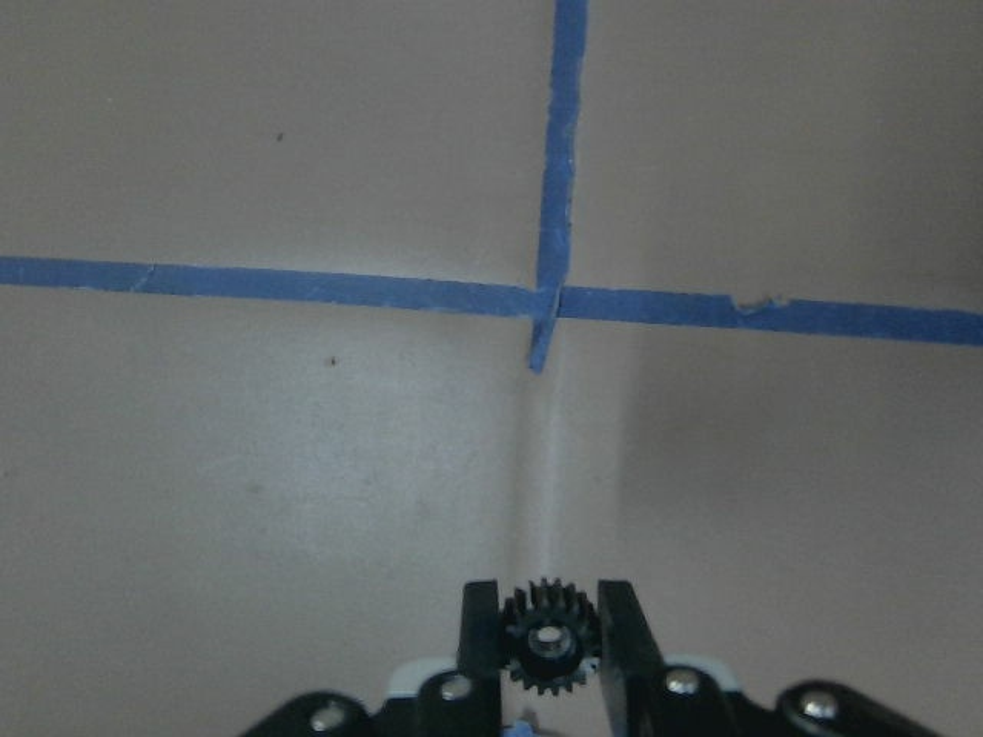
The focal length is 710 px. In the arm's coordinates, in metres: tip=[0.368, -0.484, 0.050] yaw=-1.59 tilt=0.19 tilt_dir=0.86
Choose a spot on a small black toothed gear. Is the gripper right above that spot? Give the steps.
Small black toothed gear: at (550, 628)
Going straight down, the gripper lands at: (547, 625)
Error right in the image ≈ 0.000 m
Error up in the image ≈ -0.001 m
Image right, in the arm's axes = (cos(yaw), sin(yaw)) = (cos(-1.59), sin(-1.59)) = (-0.019, -1.000)
Image up, in the arm's axes = (-sin(yaw), cos(yaw)) = (1.000, -0.019)
Move = error right · image right + error up · image up = 0.000 · (-0.019, -1.000) + (-0.001) · (1.000, -0.019) = (-0.001, 0.000) m
Goal = tip + move = (0.368, -0.484) + (-0.001, 0.000) = (0.367, -0.484) m
Distance to move = √((-0.001)² + 0.000²) = 0.001 m
Lined up (within 0.02 m)? 0.001 < 0.02, so yes
